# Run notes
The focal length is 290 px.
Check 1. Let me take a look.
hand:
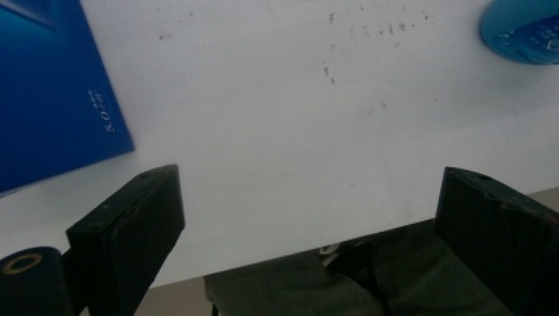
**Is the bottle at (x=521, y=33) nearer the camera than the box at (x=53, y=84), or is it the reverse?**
box

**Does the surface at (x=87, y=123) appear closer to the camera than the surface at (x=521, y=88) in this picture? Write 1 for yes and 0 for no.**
1

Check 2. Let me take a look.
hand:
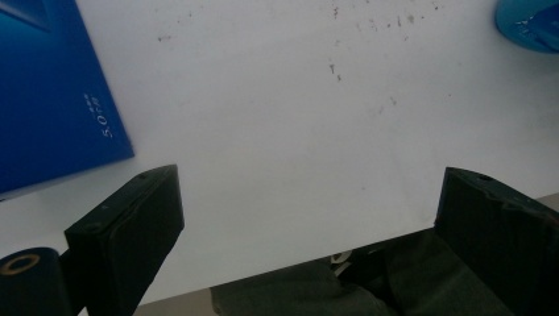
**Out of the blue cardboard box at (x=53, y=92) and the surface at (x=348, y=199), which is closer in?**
blue cardboard box at (x=53, y=92)

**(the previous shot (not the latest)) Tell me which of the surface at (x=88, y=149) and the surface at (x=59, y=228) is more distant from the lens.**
surface at (x=59, y=228)

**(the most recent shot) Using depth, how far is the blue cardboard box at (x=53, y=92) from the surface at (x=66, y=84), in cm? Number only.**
1.5

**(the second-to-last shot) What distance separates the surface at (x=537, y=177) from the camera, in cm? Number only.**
28.0

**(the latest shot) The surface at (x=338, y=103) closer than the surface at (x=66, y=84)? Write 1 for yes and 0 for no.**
0

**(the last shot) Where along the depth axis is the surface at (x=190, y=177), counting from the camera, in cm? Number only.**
25.2

